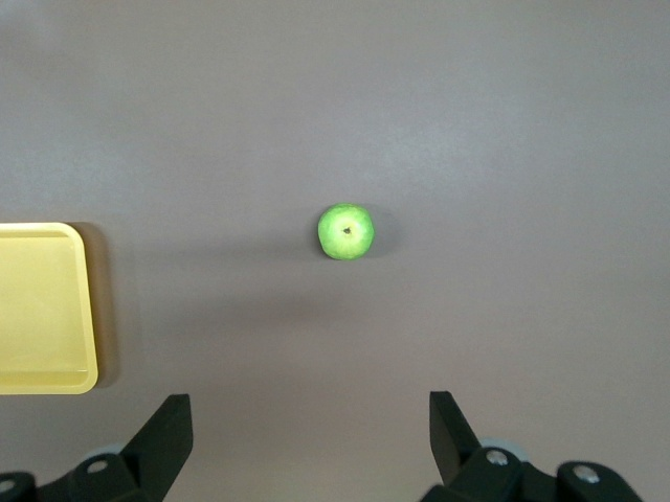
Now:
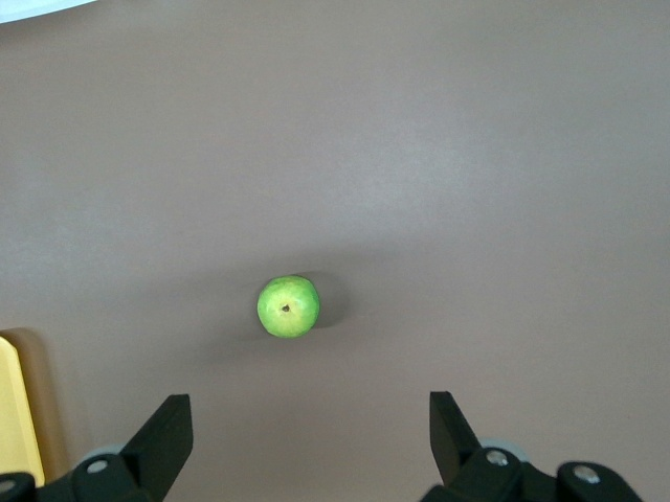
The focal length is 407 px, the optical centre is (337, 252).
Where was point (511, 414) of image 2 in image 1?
[530, 358]
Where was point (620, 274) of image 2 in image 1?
[651, 243]
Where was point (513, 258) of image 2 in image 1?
[556, 216]
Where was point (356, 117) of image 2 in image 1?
[432, 61]
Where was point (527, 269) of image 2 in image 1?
[567, 227]
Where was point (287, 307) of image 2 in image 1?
[348, 230]
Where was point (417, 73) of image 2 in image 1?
[496, 26]
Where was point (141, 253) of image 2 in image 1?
[210, 166]
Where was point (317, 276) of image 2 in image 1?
[375, 208]
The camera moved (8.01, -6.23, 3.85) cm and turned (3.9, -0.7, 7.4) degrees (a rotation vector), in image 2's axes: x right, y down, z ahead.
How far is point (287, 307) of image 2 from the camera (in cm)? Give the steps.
In image 1: (348, 230)
Lens distortion: small
Corrected for the turn = (348, 230) rotated by (-3.9, 0.7, -7.4) degrees = (352, 256)
Shift in x = 352 - 287 = 65 px
Pixels from centre = 352 - 337 = 15 px
Depth = (focal length × move right - pixels from centre × move ahead) / shift = (407 × 8.01 - 15 × 3.85) / 65 = (3260.07 - 57.75) / 65 = 3202.32 / 65 = 49.3 cm
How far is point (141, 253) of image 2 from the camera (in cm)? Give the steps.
In image 1: (210, 166)
Lens distortion: small
Corrected for the turn = (210, 166) rotated by (-3.9, 0.7, -7.4) degrees = (209, 211)
Shift in x = 209 - 141 = 68 px
Pixels from centre = 209 - 337 = -128 px
Depth = (focal length × move right - pixels from centre × move ahead) / shift = (407 × 8.01 - (-128) × 3.85) / 68 = (3260.07 - (-492.8)) / 68 = 3752.87 / 68 = 55.2 cm
